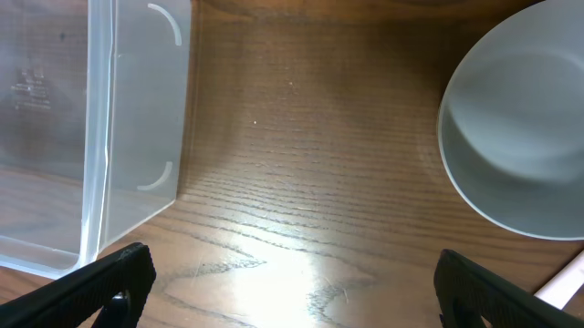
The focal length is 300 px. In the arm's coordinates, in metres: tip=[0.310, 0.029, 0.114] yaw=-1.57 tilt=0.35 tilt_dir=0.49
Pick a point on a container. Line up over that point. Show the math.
Container: at (94, 53)
Going straight down, the gripper lands at: (319, 189)
Offset right in the picture ≈ -0.106 m
Offset up in the picture ≈ 0.082 m
Picture right, in the arm's axes = (cos(yaw), sin(yaw)) = (cos(-1.57), sin(-1.57)) = (0.001, -1.000)
Picture up, in the arm's axes = (-sin(yaw), cos(yaw)) = (1.000, 0.001)
Move = offset right * picture right + offset up * picture up = -0.106 * (0.001, -1.000) + 0.082 * (1.000, 0.001) = (0.082, 0.106) m
Goal = tip + move = (0.310, 0.029) + (0.082, 0.106) = (0.392, 0.135) m
Length of the move = sqrt(0.082^2 + 0.106^2) = 0.134 m
Already lined up (within 0.02 m)? 0.134 >= 0.02, so no
